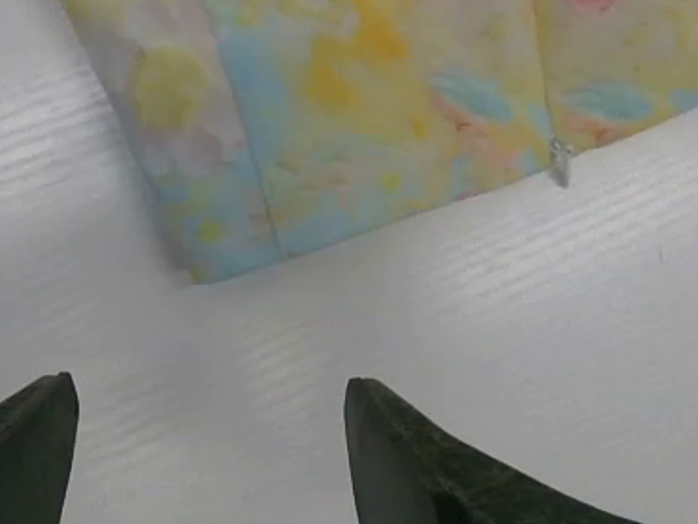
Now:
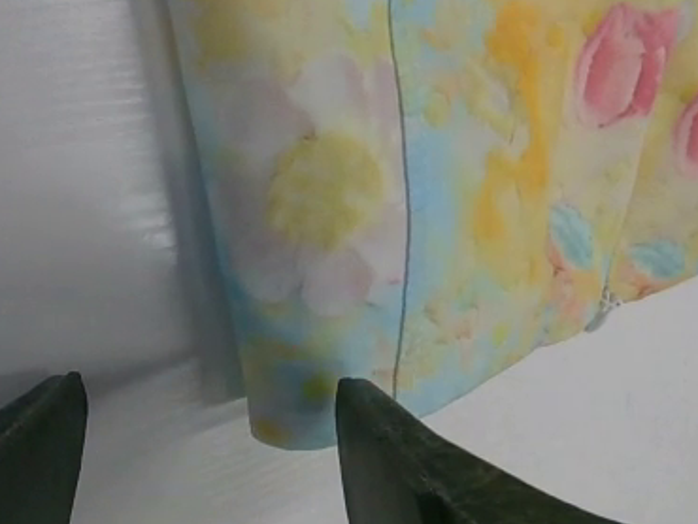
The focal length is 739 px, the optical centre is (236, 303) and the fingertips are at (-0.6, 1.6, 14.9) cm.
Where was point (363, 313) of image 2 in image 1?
[224, 171]
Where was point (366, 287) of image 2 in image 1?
[219, 151]
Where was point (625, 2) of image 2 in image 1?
out of view
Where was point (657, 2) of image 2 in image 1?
out of view
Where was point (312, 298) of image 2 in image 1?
[183, 166]
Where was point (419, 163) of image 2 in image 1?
[235, 56]
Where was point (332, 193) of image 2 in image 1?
[170, 90]
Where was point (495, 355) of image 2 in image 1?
[388, 200]
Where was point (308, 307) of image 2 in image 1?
[183, 173]
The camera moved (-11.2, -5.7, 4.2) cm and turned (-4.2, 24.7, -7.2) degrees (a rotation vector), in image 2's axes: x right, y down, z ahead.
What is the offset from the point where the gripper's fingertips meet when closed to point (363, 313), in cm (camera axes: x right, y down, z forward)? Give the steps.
Same point in image 1: (224, 171)
Lens distortion: small
With the camera's turn undone = (224, 171) rotated by (4.2, -24.7, 7.2) degrees = (-97, 74)
Parallax in x = -97 − 363 = -460 px
Pixels from centre = -97 − 236 = -333 px
Depth = (focal length × move right − pixels from centre × move ahead) ÷ parallax = (739 × (-11.2) − (-333) × 4.2) ÷ (-460) = (-8276.8 − (-1398.6)) ÷ (-460) = -6878.2 ÷ (-460) = 15.0 cm
Right of the camera = (x − centre x) × depth ÷ focal length = (363 − 236) × 15.0 ÷ 739 = 2.6 cm
Down from the camera = (y − centre y) × depth ÷ focal length = (313 − 303) × 15.0 ÷ 739 = 0.2 cm
From the fingertips = (right, down, depth) − fingertips = (2.6, 0.2, 15.0) − (-0.6, 1.6, 14.9) = (3.2, -1.4, 0.1) cm
Between the fingers? maybe
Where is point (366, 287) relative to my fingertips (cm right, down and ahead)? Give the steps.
Same point in image 1: (219, 151)
Lens distortion: small
With the camera's turn undone = (219, 151) rotated by (4.2, -24.7, 7.2) degrees = (-101, 50)
Parallax in x = -101 − 366 = -467 px
Pixels from centre = -101 − 236 = -337 px
Depth = (focal length × move right − pixels from centre × move ahead) ÷ parallax = (739 × (-11.2) − (-337) × 4.2) ÷ (-467) = (-8276.8 − (-1415.4)) ÷ (-467) = -6861.4 ÷ (-467) = 14.7 cm
Right of the camera = (x − centre x) × depth ÷ focal length = (366 − 236) × 14.7 ÷ 739 = 2.6 cm
Down from the camera = (y − centre y) × depth ÷ focal length = (287 − 303) × 14.7 ÷ 739 = -0.3 cm
From the fingertips = (right, down, depth) − fingertips = (2.6, -0.3, 14.7) − (-0.6, 1.6, 14.9) = (3.2, -1.9, -0.2) cm
Between the fingers? maybe
